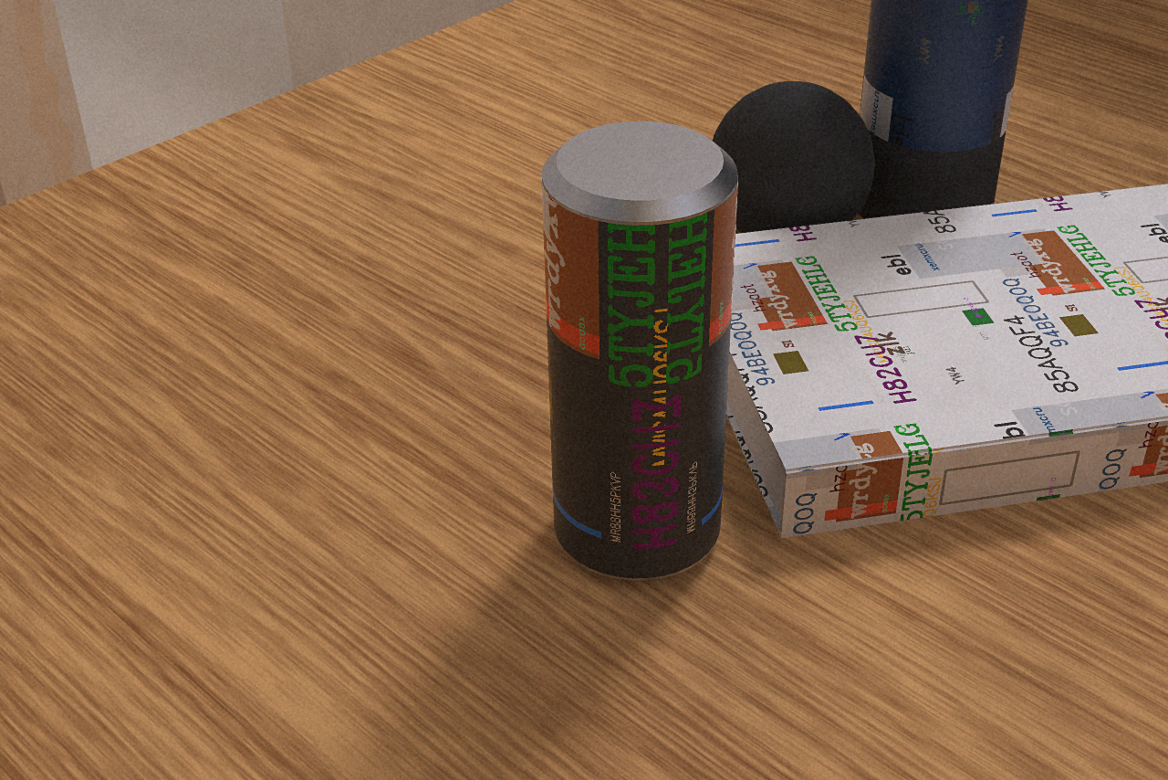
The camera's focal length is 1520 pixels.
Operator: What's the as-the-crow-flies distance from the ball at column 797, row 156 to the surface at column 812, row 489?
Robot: 6.3 inches
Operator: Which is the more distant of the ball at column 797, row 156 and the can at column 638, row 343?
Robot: the ball
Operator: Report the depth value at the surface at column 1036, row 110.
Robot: 28.6 inches
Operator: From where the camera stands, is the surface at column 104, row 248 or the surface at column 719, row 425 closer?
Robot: the surface at column 719, row 425
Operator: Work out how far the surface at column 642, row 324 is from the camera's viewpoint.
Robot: 16.1 inches
